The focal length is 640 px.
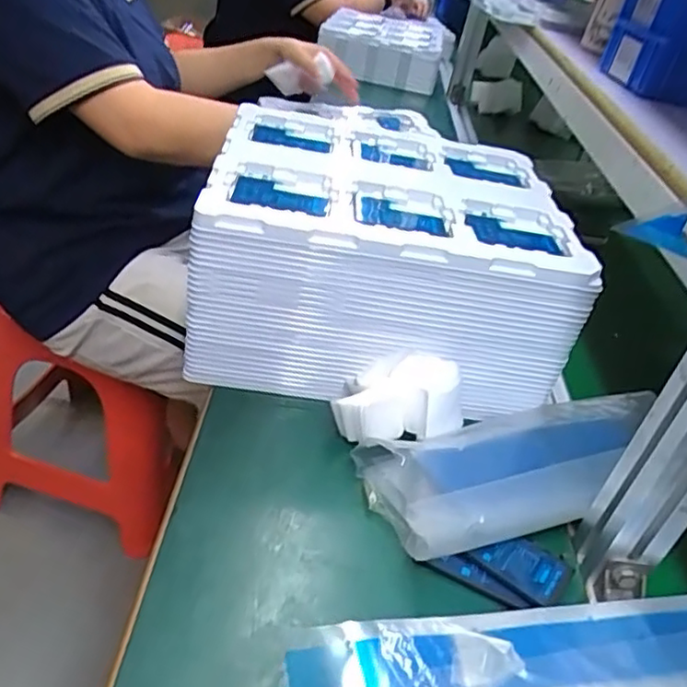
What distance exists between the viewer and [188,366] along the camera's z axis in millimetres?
544

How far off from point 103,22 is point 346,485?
573mm

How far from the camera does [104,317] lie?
85.2 cm

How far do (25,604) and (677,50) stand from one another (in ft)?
4.565

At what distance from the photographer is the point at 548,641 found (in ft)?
1.249

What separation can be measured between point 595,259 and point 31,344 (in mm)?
828

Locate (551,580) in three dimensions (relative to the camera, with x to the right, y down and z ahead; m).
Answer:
(0.143, 0.164, 0.443)

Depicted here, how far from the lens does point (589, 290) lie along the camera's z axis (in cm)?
48.9

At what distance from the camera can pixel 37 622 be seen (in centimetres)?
123.8

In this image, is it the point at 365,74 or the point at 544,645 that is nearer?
the point at 544,645

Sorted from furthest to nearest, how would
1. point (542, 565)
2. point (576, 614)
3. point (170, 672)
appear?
point (542, 565), point (576, 614), point (170, 672)

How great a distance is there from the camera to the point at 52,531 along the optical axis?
4.179ft

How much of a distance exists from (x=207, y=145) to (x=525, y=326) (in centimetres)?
40.9

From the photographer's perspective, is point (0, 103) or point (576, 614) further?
point (0, 103)

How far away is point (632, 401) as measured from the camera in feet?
1.941

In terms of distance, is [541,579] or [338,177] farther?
[338,177]

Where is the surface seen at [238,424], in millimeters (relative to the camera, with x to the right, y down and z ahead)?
(-85, 66, 522)

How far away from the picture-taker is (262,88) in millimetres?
1051

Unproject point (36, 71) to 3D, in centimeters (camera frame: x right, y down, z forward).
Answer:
(-32.4, -28.7, 67.6)

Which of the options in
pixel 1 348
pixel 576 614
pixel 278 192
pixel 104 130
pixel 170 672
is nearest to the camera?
pixel 170 672

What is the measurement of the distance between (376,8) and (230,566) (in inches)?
56.88

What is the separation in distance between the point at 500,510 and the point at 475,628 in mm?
81

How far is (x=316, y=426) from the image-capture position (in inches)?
21.06
